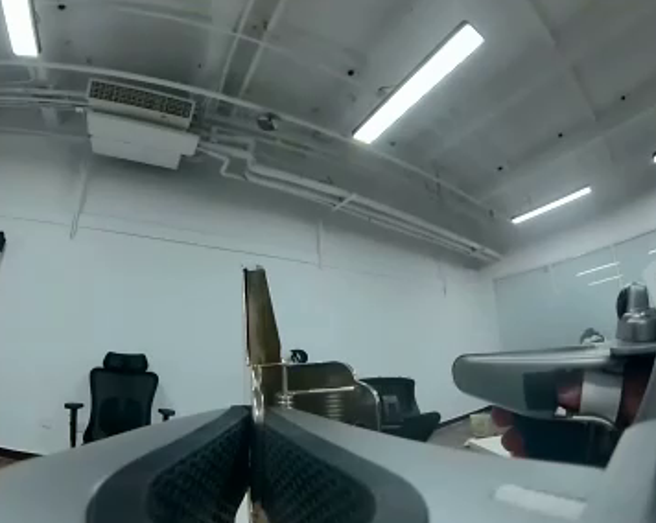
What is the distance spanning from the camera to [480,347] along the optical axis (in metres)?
14.610

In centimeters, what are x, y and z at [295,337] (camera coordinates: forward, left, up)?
(846.5, 94.7, -238.5)

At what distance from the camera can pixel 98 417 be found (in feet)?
12.719

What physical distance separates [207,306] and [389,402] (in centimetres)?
582.7

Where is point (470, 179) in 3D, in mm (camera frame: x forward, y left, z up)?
(13119, -6846, 3868)

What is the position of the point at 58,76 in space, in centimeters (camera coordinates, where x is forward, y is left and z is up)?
(449.5, 670.9, 532.7)

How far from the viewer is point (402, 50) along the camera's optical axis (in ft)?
23.083

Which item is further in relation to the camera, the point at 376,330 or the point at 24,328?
the point at 376,330

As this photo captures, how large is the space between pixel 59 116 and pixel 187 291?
22.951ft

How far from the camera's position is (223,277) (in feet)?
25.394

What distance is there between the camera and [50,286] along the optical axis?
15.775ft

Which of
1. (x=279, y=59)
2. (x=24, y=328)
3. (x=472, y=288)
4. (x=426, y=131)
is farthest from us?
(x=472, y=288)

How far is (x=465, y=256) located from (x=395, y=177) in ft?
24.798

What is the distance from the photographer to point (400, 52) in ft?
23.276

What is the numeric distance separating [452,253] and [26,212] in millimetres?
18240

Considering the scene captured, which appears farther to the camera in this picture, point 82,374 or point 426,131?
point 426,131

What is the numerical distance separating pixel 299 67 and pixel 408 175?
6.417 m

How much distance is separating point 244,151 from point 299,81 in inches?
109.68

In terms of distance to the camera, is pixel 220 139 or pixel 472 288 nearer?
pixel 220 139

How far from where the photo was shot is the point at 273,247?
29.699 feet

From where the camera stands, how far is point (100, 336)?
525.5cm

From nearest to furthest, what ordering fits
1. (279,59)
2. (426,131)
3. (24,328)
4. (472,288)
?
(24,328)
(279,59)
(426,131)
(472,288)

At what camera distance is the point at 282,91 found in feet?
25.806
